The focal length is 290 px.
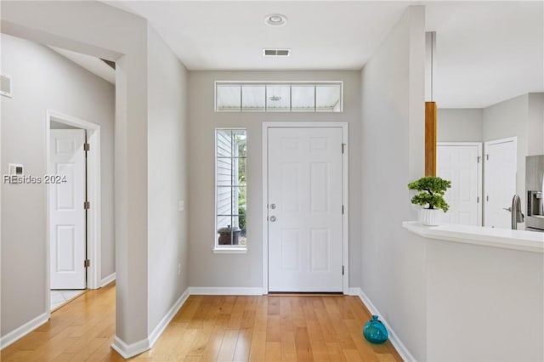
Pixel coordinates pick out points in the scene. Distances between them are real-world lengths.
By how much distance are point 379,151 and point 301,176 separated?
1.00 m

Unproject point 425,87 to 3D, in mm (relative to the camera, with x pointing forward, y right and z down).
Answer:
(2322, 1212, -742)

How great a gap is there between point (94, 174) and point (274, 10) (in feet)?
9.52

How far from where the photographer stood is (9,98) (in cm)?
249

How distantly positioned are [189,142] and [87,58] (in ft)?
4.41

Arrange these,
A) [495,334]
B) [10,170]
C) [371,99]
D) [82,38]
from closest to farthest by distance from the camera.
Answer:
[495,334] < [82,38] < [10,170] < [371,99]

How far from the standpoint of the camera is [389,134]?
8.52 ft

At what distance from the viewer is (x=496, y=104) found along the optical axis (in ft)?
15.8

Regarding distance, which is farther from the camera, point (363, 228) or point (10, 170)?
point (363, 228)

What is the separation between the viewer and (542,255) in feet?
5.28

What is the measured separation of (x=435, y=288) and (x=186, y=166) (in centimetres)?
274

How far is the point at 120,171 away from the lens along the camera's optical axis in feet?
7.62

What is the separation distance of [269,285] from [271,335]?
0.96 m

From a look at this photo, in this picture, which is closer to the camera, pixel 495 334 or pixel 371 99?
pixel 495 334

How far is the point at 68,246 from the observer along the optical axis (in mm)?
3609

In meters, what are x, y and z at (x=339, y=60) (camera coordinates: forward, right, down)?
(3.25, 0.75, -1.33)

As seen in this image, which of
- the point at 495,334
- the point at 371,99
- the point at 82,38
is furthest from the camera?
the point at 371,99

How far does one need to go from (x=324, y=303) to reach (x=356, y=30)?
2782 mm

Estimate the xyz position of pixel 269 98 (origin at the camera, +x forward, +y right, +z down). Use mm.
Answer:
(3635, -26, -1025)

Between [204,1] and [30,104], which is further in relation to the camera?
[30,104]

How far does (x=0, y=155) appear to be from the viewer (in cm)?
241

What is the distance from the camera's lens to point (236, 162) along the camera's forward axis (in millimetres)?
3639

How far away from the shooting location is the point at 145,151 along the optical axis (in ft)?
7.90
